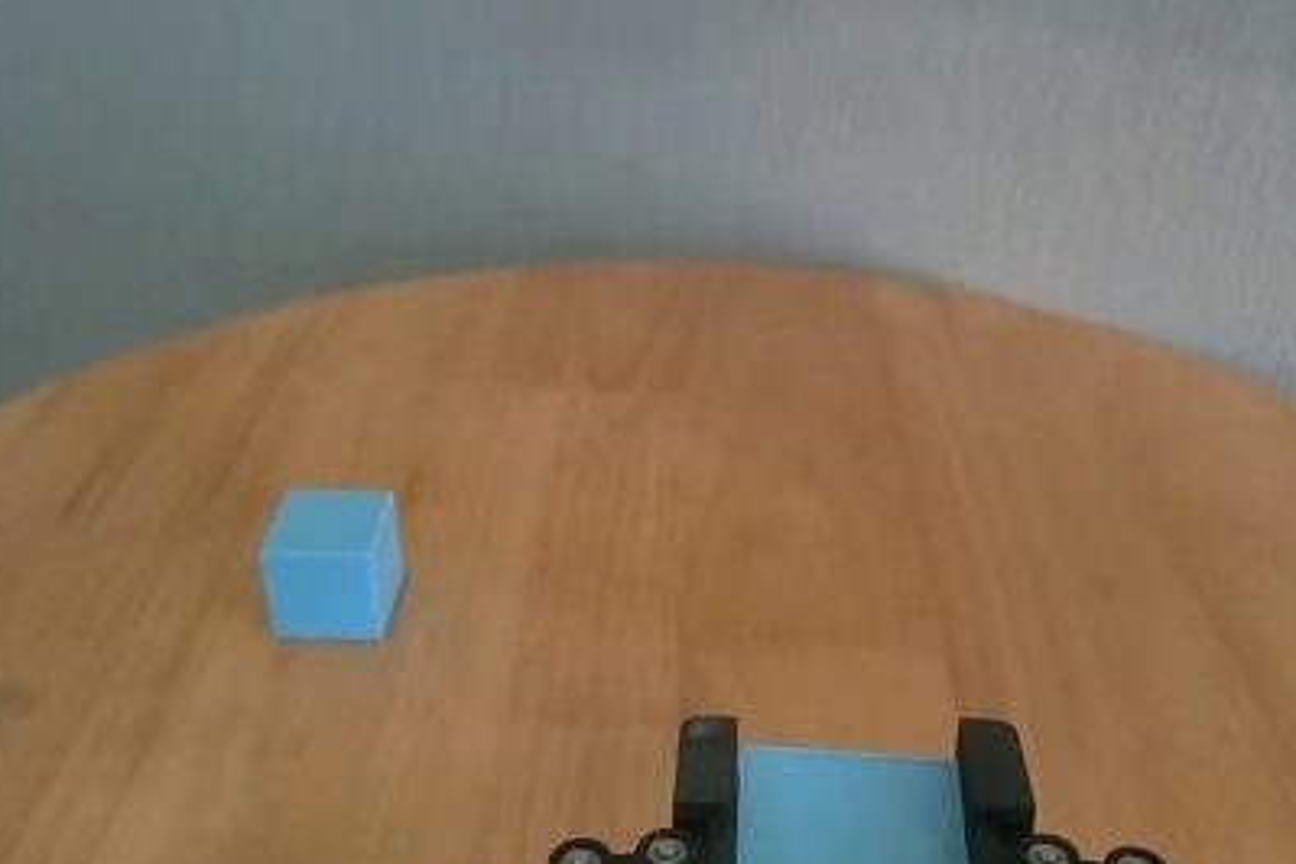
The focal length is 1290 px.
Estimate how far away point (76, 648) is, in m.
0.35
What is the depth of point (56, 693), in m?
0.34
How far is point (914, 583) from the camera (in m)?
0.40
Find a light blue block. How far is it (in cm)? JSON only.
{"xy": [332, 570], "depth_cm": 34.5}
